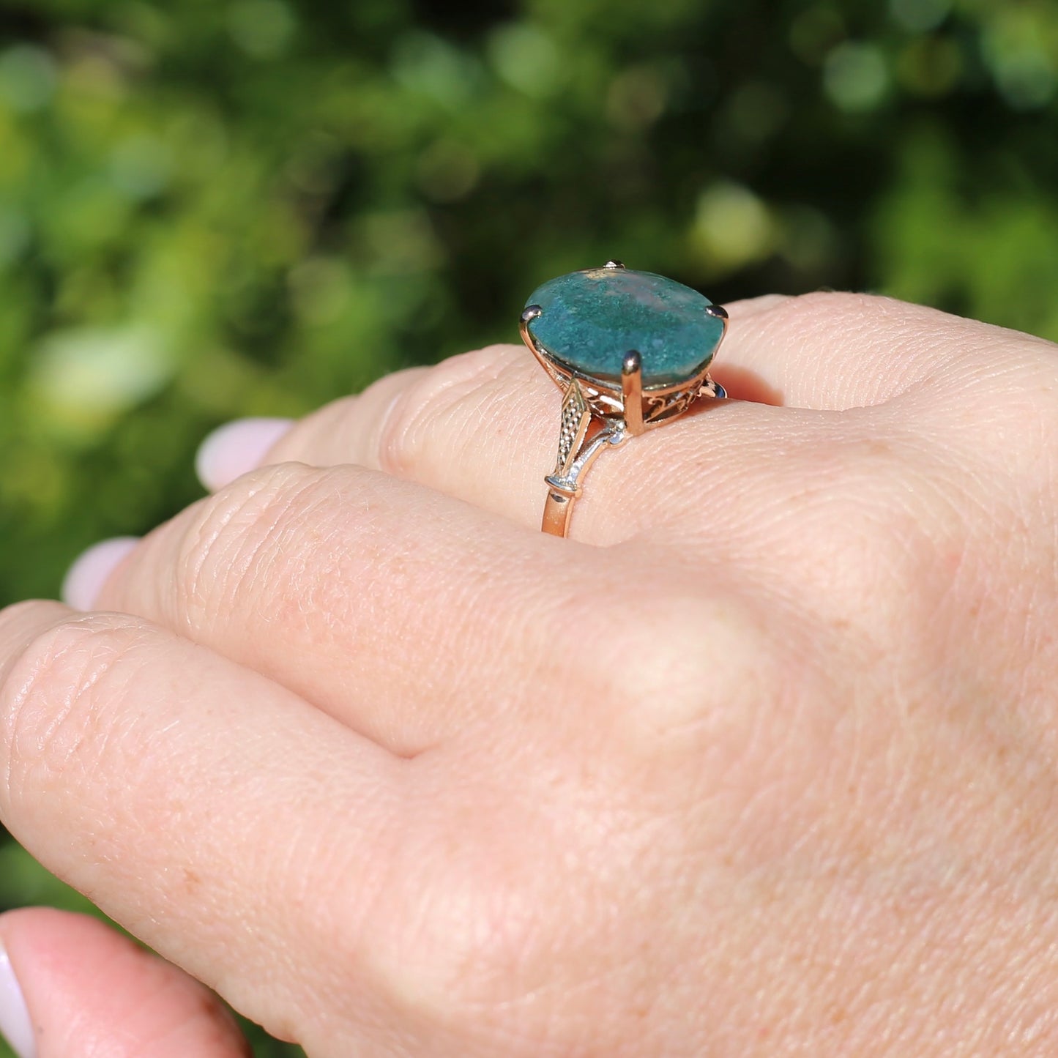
<question>How long is the teal stone at (625, 325) physically, in centimetres? Return JSON.</question>
<answer>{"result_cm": 1.5}</answer>
<question>Checking: how far is the teal stone at (625, 325) from my camera right now, in centimetres? Return JSON.</question>
<answer>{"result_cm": 13.3}</answer>
